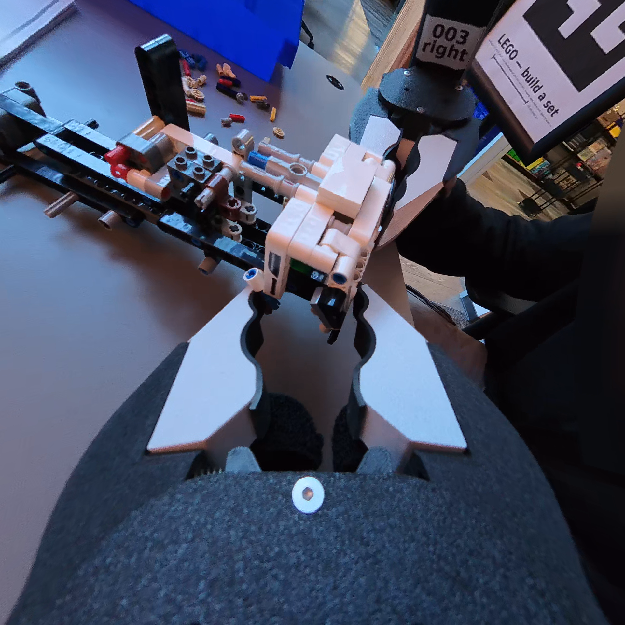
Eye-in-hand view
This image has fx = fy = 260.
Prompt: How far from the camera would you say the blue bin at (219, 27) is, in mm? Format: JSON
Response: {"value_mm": 281}

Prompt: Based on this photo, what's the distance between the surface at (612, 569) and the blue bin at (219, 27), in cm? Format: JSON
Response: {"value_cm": 66.0}

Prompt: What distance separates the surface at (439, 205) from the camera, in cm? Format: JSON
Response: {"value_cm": 31.3}

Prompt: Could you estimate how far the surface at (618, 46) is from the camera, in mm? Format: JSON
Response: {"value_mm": 349}

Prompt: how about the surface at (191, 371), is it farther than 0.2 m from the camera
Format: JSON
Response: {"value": false}

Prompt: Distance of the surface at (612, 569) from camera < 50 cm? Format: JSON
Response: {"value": true}

